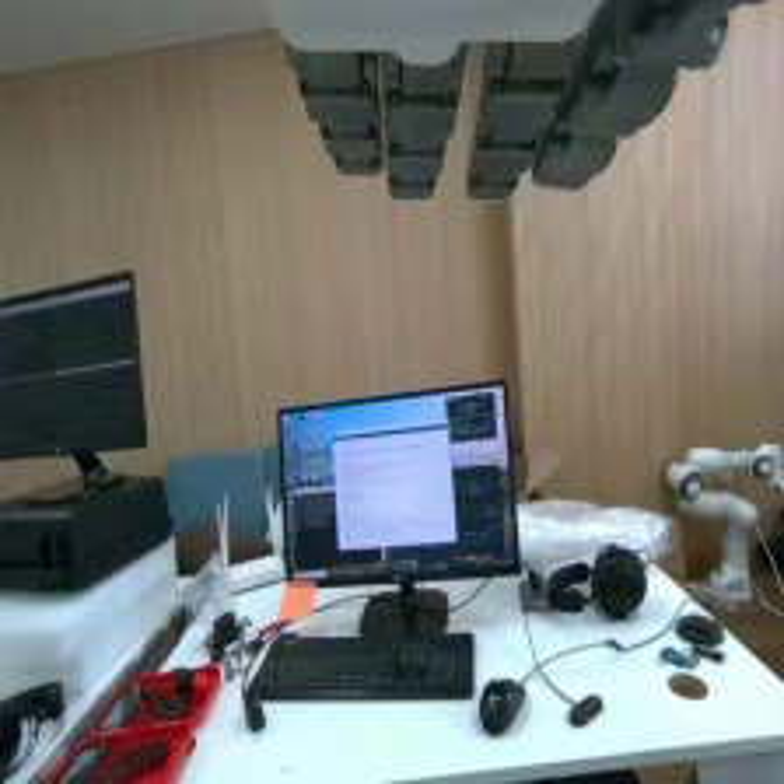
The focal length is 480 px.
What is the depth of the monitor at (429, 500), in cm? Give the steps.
True size ≈ 53.7 cm
Edges: (283, 512), (513, 494)
Apparent size = √((513 - 283)² + (512 - 494)²) = 231 px
Depth = focal length · true size / apparent size = 480 · 53.7 / 231 = 111.6 cm
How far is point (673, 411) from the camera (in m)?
2.629
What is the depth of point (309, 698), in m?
0.911
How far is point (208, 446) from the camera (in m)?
2.922
